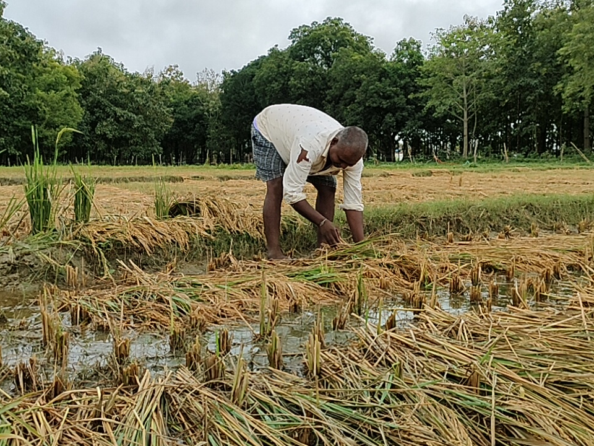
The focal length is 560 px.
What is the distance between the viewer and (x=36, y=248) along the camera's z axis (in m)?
3.32

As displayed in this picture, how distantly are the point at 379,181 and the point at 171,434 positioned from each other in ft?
29.2

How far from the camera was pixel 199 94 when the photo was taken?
45798mm

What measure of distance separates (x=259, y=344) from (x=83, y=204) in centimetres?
220

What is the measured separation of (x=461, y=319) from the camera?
2.28 m

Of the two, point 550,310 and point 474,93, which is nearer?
point 550,310

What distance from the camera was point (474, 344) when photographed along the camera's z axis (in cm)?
201

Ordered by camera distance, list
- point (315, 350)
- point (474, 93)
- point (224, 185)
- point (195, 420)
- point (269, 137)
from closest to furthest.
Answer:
point (195, 420), point (315, 350), point (269, 137), point (224, 185), point (474, 93)

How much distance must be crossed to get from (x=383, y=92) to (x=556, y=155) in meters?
10.4

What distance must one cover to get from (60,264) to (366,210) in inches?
110

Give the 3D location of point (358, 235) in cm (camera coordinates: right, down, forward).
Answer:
(42, 8, 380)

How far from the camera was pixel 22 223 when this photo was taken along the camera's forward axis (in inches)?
162

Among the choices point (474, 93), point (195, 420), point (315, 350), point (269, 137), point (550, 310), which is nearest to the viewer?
point (195, 420)

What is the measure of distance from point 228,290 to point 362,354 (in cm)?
104

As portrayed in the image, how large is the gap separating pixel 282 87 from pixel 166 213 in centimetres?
3374

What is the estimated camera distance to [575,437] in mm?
1454

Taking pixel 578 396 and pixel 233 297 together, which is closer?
pixel 578 396

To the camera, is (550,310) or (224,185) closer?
(550,310)

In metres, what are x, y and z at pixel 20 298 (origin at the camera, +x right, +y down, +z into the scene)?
(-1.45, 0.39, 2.95)

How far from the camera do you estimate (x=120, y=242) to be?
12.4 ft

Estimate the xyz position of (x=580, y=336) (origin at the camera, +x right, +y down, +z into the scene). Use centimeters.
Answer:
(108, 43, 211)

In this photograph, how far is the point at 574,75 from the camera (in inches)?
975

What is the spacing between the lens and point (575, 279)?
10.9 feet
